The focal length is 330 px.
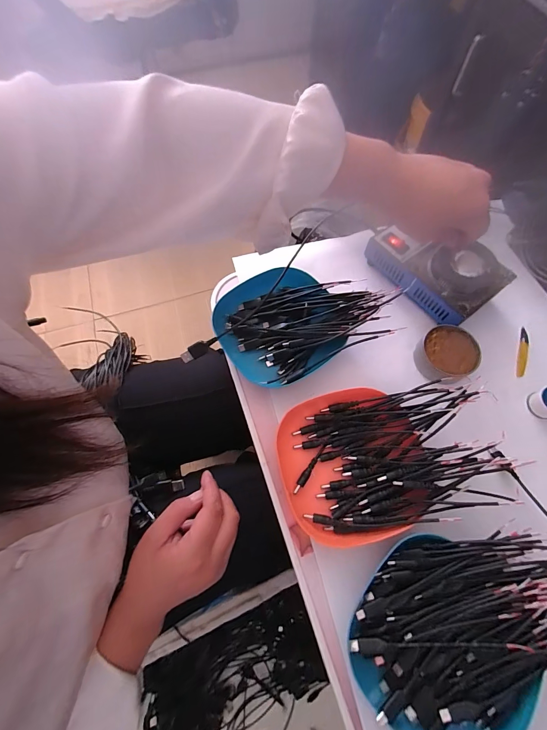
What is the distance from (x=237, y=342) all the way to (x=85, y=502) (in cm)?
21.5

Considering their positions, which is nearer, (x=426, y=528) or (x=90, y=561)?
(x=90, y=561)

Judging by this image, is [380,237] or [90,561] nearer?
[90,561]

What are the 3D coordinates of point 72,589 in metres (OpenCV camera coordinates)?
(-0.150, 0.168, 0.245)

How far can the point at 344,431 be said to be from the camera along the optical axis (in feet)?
1.131

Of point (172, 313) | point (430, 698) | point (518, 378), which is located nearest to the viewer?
point (430, 698)

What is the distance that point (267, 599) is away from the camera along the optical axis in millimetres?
599

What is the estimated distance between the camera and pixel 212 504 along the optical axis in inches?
12.24

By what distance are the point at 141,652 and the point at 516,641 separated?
31.6cm

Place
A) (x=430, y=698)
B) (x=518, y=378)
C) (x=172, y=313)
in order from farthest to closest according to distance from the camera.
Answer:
(x=172, y=313), (x=518, y=378), (x=430, y=698)

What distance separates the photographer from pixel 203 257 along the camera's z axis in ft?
3.205

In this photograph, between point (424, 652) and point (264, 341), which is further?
point (264, 341)

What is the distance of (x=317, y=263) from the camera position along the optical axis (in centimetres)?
45.3

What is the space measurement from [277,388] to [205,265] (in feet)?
2.386

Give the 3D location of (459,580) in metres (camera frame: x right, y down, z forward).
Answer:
(0.158, 0.183, 0.279)

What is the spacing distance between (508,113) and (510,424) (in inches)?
22.04

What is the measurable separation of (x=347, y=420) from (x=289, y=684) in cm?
63.4

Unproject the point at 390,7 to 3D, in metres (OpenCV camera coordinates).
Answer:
(0.274, -0.837, 0.769)

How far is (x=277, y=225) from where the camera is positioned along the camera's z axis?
298 millimetres

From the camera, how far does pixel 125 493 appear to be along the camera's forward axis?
30.6cm

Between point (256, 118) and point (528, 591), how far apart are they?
436 mm

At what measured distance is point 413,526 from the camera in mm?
295

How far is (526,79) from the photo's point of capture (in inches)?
20.61
